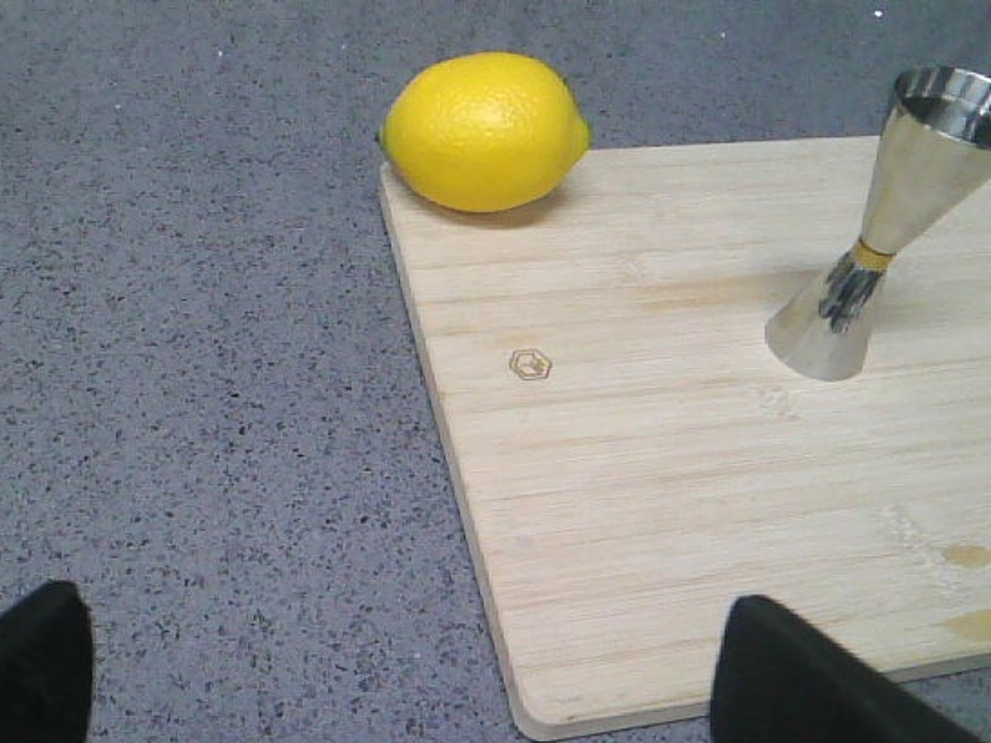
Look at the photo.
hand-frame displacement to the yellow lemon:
0.03 meters to the right / 0.05 meters up / 0.29 meters forward
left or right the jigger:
right
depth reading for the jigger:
0.29 meters
